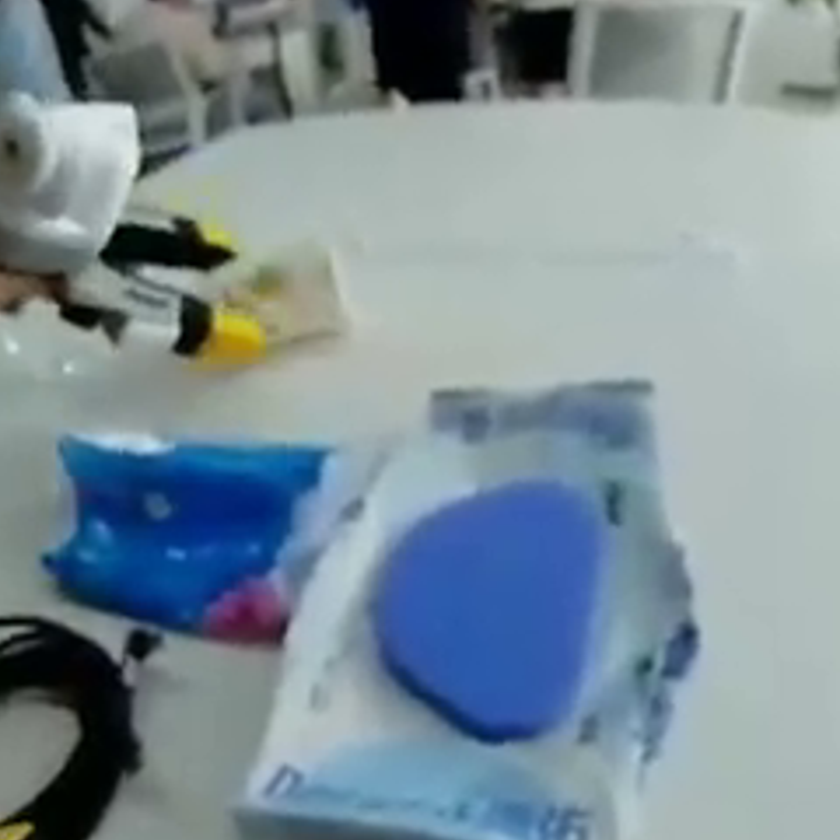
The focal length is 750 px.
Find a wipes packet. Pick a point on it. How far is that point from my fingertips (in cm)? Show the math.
Where the fingertips would meet: pixel (532, 821), depth ≈ 12.8 cm
Wipes packet: pixel (379, 771), depth ≈ 19.9 cm
Ahead = object depth - fingertip depth = 19.9 - 12.8 = 7.1 cm
Right of the fingertips ≈ -3.7 cm
Down from the fingertips ≈ 1.6 cm
Total distance = sqrt(ahead^2 + right^2 + down^2) = sqrt(7.1^2 + (-3.7)^2 + 1.6^2) = 8.2 cm
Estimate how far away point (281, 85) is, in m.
3.099
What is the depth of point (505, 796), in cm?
18.9
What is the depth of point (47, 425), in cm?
39.8
